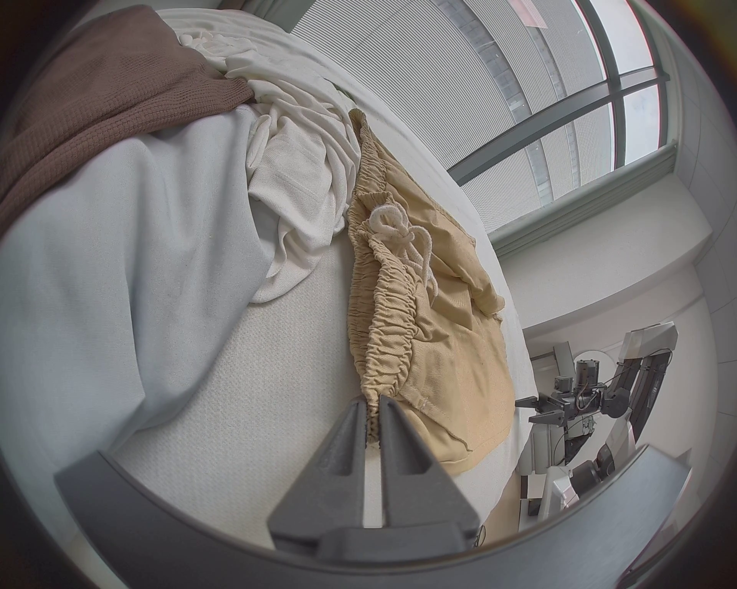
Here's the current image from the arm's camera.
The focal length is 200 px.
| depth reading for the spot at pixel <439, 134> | 100.2 cm. |
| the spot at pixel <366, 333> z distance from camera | 10.8 cm. |
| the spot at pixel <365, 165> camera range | 16.1 cm. |
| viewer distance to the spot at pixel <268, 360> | 9.1 cm. |
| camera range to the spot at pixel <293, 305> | 11.3 cm. |
